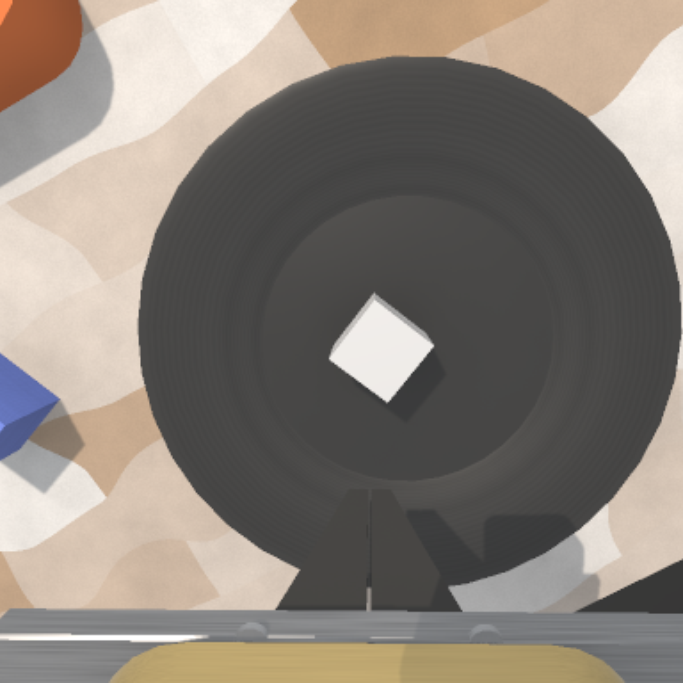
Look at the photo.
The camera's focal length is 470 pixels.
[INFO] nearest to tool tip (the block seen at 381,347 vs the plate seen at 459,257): the block
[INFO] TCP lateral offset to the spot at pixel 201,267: 6 centimetres left
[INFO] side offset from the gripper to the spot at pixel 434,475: 3 centimetres right
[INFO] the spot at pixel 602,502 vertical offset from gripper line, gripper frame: 3 centimetres down
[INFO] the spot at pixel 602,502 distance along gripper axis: 6 centimetres
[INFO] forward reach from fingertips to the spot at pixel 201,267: 6 centimetres
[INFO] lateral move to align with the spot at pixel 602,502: 10 centimetres right
